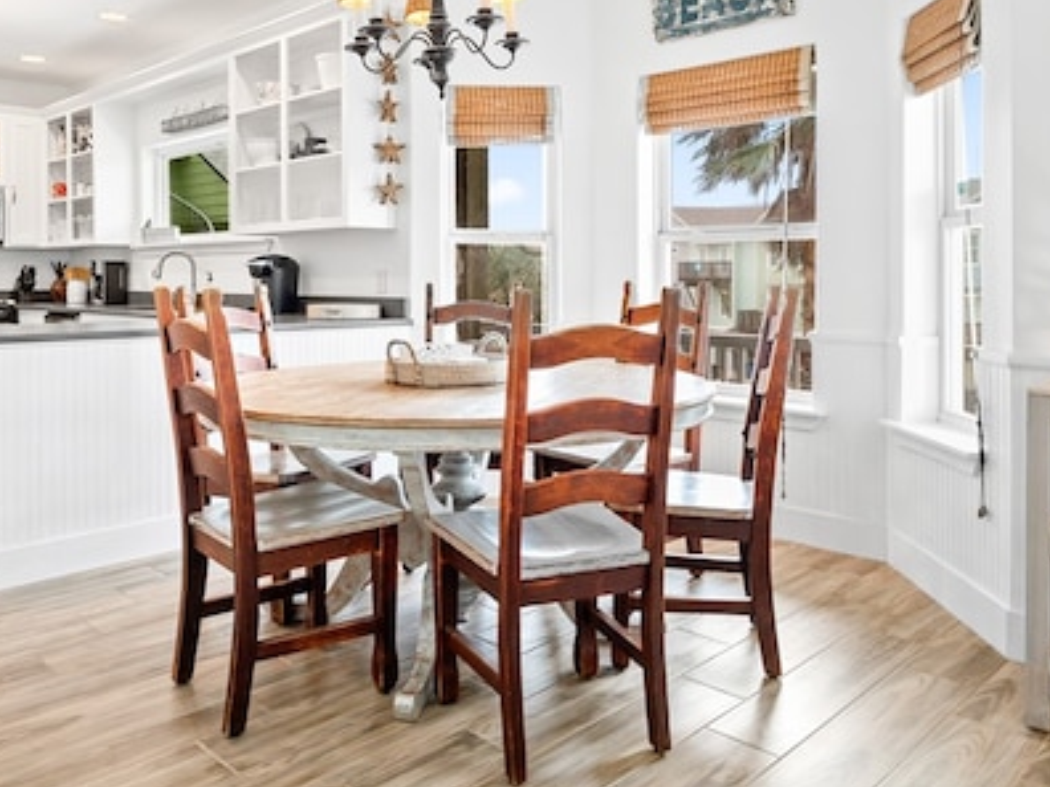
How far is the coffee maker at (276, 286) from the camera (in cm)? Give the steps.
Opposite edges: (275, 253), (275, 317)
Actual size ≈ 34.0 cm
Size in pixels = 317 - 253 = 64 px
Focal length ≈ 940 px
Depth = focal length * actual size / size in pixels = 940 * 34.0 / 64 = 499.4 cm
